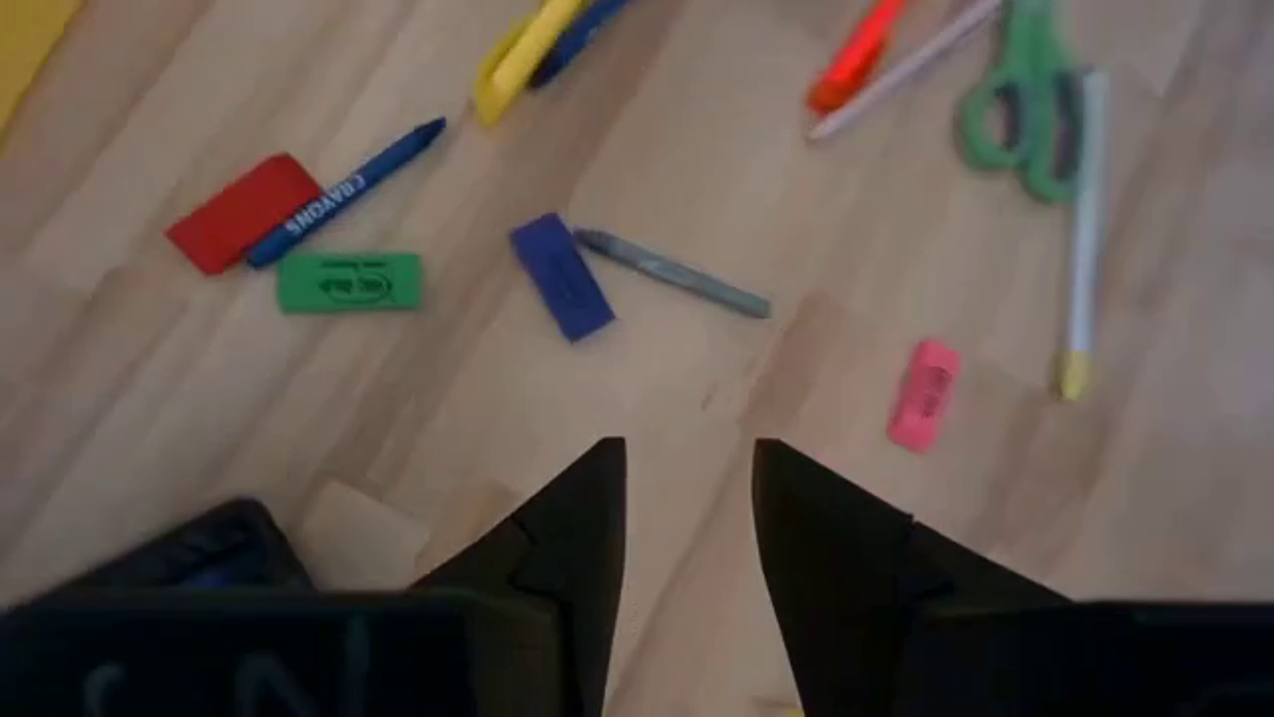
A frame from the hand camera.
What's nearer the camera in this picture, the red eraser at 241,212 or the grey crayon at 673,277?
red eraser
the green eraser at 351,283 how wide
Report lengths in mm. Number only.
21
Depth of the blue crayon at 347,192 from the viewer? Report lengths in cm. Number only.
23.2
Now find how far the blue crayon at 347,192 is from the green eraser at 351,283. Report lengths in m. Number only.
0.034
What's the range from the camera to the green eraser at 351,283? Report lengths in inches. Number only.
9.1
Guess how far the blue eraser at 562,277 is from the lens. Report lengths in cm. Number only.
25.2
